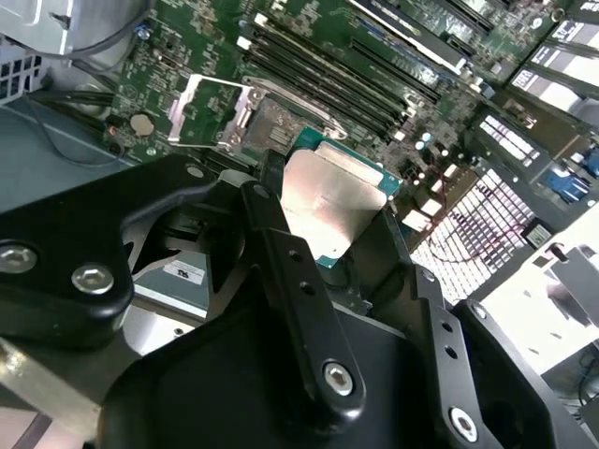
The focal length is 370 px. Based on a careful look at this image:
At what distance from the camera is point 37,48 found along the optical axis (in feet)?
0.73

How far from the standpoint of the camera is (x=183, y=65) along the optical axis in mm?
306

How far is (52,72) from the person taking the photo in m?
0.33

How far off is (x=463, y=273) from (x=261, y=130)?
206mm

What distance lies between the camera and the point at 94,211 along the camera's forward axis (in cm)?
7.4

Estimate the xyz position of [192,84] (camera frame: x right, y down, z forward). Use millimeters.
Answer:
(-76, -100, 268)

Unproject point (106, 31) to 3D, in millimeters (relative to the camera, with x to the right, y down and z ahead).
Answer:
(-158, -158, 304)

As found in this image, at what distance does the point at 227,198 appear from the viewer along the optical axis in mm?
108

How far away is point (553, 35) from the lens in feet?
0.94

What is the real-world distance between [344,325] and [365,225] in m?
0.08

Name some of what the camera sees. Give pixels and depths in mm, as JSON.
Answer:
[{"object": "cpu", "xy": [332, 210], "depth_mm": 150}, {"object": "socket", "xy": [266, 123], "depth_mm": 328}]

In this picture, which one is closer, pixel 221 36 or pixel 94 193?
pixel 94 193

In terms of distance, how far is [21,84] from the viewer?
298mm

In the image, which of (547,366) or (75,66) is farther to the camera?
(547,366)

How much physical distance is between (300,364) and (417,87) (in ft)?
0.99

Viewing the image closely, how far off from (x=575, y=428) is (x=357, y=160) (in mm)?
99

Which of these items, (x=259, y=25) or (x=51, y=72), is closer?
(x=259, y=25)

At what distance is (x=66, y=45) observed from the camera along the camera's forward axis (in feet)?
0.74
